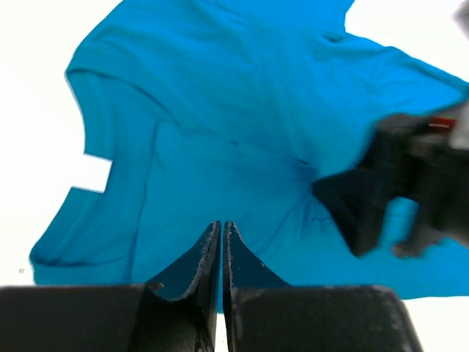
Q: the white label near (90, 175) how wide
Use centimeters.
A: ~2.6 cm
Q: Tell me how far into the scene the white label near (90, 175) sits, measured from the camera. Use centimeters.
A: ~23.1 cm
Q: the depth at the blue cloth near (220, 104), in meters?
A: ~0.280 m
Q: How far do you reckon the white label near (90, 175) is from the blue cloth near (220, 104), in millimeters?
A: ~134 mm
